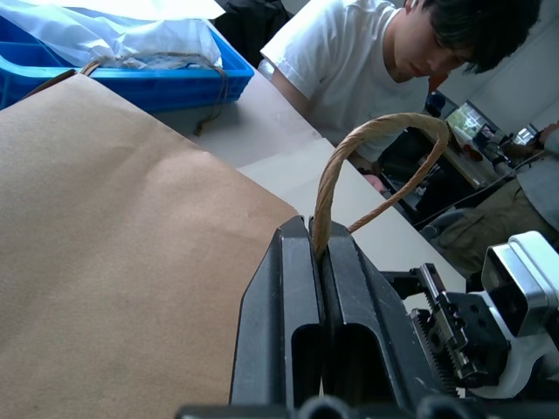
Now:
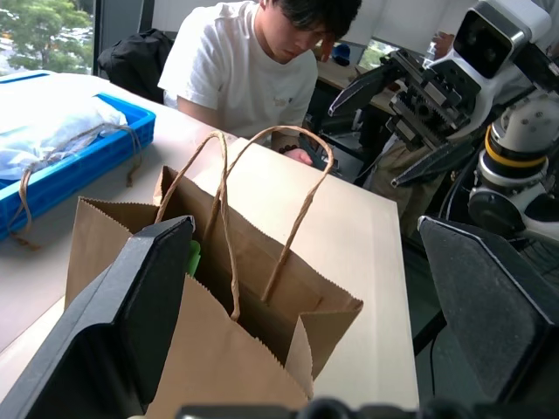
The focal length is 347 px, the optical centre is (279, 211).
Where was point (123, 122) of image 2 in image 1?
[219, 64]
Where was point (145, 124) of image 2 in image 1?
[240, 77]
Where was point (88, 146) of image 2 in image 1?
[174, 70]
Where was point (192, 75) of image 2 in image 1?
[301, 53]
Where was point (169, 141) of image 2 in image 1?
[252, 109]
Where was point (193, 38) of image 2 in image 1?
[318, 17]
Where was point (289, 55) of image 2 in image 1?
[413, 71]
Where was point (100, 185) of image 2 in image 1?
[166, 120]
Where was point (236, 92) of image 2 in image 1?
[335, 90]
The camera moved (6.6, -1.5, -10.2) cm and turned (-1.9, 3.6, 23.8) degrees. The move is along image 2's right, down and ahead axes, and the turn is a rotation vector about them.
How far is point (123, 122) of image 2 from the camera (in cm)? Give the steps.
Same point in image 1: (219, 64)
Lens distortion: small
Corrected for the turn = (219, 64) rotated by (1.9, -3.6, -23.8) degrees = (137, 90)
Disparity in y = 90 − 122 = -32 px
Pixels from centre = 90 − 211 = -121 px
Depth = (focal length × move down − pixels from centre × move ahead) / disparity = (347 × (-1.5) − (-121) × (-10.2)) / (-32) = (-520.5 − 1234.2) / (-32) = -1754.7 / (-32) = 54.8 cm
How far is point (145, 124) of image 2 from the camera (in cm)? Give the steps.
Same point in image 1: (240, 77)
Lens distortion: small
Corrected for the turn = (240, 77) rotated by (1.9, -3.6, -23.8) degrees = (163, 94)
Disparity in y = 94 − 124 = -30 px
Pixels from centre = 94 − 211 = -117 px
Depth = (focal length × move down − pixels from centre × move ahead) / disparity = (347 × (-1.5) − (-117) × (-10.2)) / (-30) = (-520.5 − 1193.4) / (-30) = -1713.9 / (-30) = 57.1 cm
